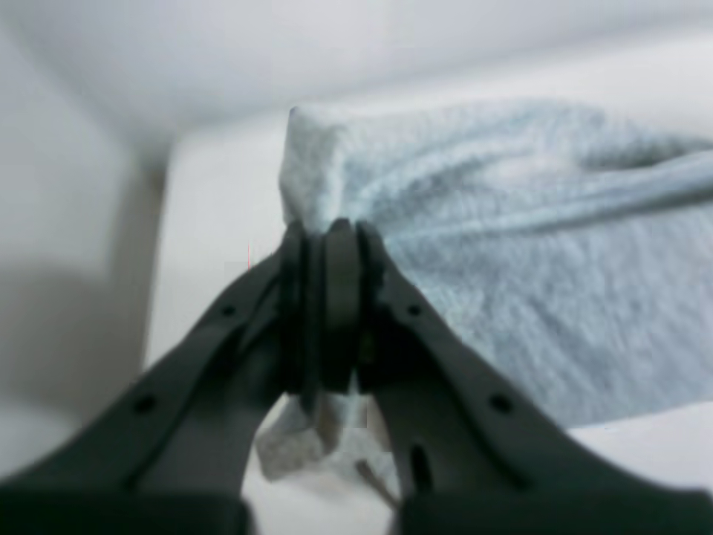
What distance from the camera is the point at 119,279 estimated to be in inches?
23.99

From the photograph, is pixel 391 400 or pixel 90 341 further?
pixel 90 341

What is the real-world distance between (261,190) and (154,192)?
10.58 inches

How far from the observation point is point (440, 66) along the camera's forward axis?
22.29 inches

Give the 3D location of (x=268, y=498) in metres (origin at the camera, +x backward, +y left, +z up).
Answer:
(-0.397, 0.089, -0.233)

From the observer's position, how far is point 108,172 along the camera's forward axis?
0.61m

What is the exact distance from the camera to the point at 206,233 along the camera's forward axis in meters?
0.55

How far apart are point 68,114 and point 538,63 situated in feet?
2.14

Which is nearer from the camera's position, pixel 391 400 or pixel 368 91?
pixel 391 400

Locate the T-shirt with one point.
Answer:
(549, 283)

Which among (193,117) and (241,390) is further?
(193,117)

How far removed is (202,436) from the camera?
0.07 meters

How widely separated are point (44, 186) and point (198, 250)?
22.0 centimetres

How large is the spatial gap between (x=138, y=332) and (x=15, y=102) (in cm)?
35.9

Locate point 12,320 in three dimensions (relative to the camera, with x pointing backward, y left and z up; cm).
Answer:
(-45.9, 41.9, -6.5)

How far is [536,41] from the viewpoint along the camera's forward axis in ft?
1.79

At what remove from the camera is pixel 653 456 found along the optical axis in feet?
1.15

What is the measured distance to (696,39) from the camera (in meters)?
0.51
